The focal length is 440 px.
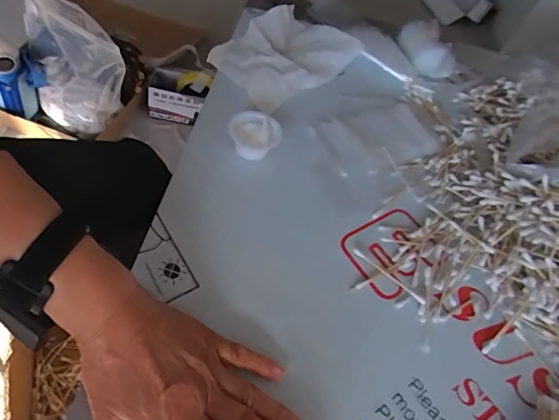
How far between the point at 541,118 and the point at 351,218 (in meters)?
0.25

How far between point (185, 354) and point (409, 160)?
32.6 cm

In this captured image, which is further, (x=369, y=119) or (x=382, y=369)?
(x=369, y=119)

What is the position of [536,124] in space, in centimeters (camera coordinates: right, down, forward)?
(27.9, -9.6, 51.0)

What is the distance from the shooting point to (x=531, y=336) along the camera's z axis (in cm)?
42.1

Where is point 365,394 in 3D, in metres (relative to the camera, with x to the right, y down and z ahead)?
(0.064, 0.139, 0.363)

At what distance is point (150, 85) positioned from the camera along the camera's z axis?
990mm

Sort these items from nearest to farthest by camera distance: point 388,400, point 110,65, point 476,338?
point 388,400, point 476,338, point 110,65

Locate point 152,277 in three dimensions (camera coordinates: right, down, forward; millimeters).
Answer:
(-108, 57, 372)

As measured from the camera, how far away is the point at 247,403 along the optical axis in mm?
320

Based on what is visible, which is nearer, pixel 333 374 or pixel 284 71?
pixel 333 374

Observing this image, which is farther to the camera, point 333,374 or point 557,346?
point 557,346

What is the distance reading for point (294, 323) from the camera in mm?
381

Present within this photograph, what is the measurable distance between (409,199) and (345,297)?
13.7cm

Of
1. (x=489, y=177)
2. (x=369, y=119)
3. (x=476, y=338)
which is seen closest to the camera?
(x=476, y=338)

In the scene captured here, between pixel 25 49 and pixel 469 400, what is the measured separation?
95.9 centimetres

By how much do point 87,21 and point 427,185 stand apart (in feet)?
2.19

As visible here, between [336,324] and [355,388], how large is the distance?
5.0 cm

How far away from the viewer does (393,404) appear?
36.4 cm

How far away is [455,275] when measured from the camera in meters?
0.43

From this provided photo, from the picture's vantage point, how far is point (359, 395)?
0.36 m

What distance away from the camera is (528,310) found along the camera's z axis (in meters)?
0.43

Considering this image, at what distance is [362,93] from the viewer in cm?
56.0
